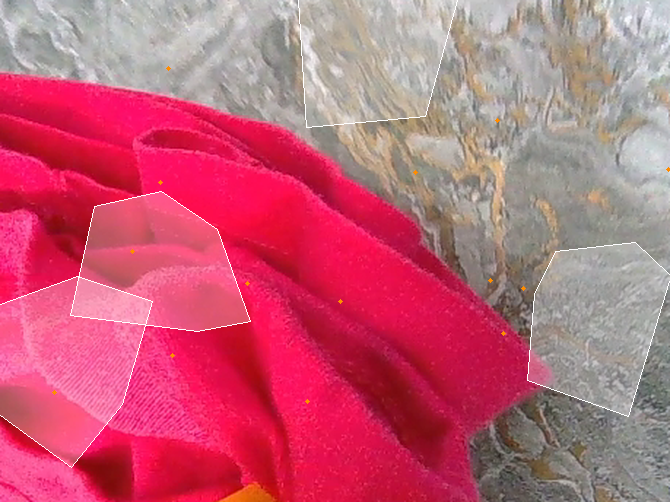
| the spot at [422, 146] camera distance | 16.1 cm |
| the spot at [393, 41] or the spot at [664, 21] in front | the spot at [664, 21] |
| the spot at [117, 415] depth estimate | 8.6 cm |
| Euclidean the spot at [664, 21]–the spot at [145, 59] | 16.4 cm |
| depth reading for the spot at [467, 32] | 15.8 cm |
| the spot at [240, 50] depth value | 19.1 cm |
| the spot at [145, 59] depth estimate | 21.0 cm |
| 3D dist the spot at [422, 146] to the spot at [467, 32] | 3.2 cm |
